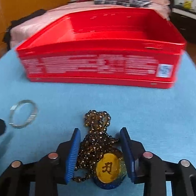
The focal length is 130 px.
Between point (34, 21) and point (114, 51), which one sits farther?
point (34, 21)

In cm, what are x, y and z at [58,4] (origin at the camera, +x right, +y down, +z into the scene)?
(-109.2, -256.6, 269.3)

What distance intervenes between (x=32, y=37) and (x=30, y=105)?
0.130m

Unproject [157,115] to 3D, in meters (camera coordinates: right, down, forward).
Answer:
(0.068, 0.021, 0.135)

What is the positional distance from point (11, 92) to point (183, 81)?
30.1 centimetres

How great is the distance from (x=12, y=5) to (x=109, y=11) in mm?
3151

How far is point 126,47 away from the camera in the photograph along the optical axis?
13.0 centimetres

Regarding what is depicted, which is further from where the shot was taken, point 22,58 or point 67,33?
point 67,33

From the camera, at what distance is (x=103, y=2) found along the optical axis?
3.756 ft

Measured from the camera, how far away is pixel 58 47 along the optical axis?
14.8cm

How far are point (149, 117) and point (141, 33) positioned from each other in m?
0.256

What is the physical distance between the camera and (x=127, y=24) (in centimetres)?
30.0

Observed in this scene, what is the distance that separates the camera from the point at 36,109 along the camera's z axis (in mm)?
166

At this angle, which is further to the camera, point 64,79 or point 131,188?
point 64,79

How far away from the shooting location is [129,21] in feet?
0.959

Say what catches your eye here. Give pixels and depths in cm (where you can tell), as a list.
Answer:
- yellow pendant (107,169): 9.0 cm
- open red tin box (100,65): 15.6 cm
- bangle (34,113)

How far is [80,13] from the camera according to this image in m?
0.298

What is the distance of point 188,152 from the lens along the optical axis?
98mm
